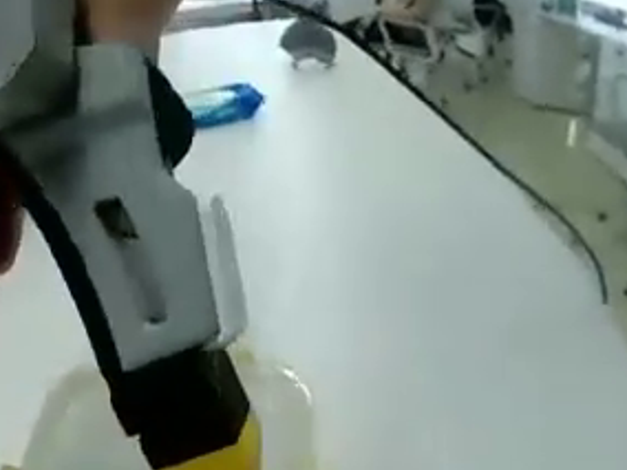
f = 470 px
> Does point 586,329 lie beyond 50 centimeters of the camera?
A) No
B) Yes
A
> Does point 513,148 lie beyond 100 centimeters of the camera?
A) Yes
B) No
A
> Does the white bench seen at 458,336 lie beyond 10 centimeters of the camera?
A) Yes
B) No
A
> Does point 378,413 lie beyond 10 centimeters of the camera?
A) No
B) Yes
B
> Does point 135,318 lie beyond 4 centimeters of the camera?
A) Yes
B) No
A
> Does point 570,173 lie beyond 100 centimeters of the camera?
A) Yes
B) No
A
